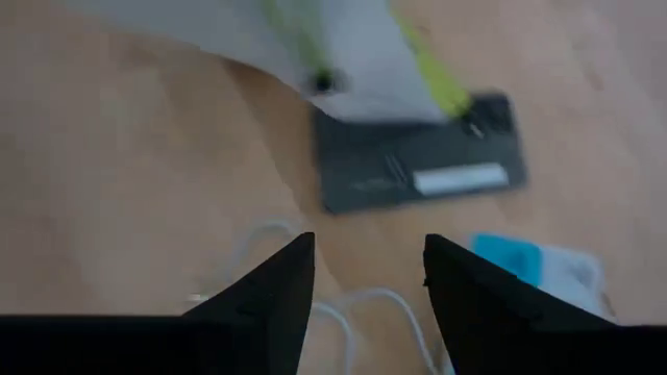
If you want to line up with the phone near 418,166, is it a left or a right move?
right
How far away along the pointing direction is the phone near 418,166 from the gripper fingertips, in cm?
12.6 centimetres
